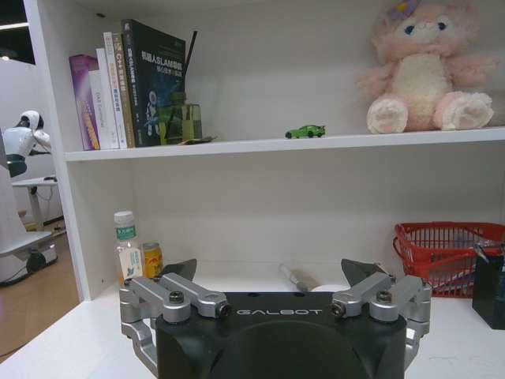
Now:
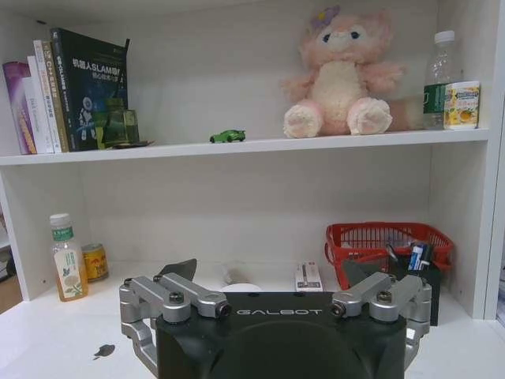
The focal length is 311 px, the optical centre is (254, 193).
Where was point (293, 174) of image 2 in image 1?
[357, 171]
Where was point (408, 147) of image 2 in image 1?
[482, 144]
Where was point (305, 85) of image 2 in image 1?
[384, 79]
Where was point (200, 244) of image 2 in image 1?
[256, 243]
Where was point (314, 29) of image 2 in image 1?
[392, 21]
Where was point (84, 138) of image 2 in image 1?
[149, 133]
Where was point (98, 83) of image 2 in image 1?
[161, 77]
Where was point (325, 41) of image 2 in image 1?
[407, 33]
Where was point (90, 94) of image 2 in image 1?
[155, 88]
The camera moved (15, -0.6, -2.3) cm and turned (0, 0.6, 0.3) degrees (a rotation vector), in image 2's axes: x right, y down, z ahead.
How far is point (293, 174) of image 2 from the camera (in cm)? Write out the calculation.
Same point in image 1: (357, 171)
Lens distortion: small
Without the rotation = (357, 171) rotated by (0, -0.6, -0.3) degrees = (353, 171)
Shift in x = 353 - 293 = 60 px
Pixels from centre = 353 - 254 = 99 px
Depth = (focal length × move right - pixels from centre × move ahead) / shift = (311 × 15 - 99 × (-2.3)) / 60 = (4665 - (-227.7)) / 60 = 4892.7 / 60 = 81.5 cm
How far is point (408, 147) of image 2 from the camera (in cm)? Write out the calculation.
Same point in image 1: (482, 144)
Lens distortion: small
Without the rotation = (482, 144) rotated by (0, -0.6, -0.3) degrees = (477, 143)
Shift in x = 477 - 408 = 69 px
Pixels from centre = 477 - 254 = 223 px
Depth = (focal length × move right - pixels from centre × move ahead) / shift = (311 × 15 - 223 × (-2.3)) / 69 = (4665 - (-512.9)) / 69 = 5177.9 / 69 = 75.0 cm
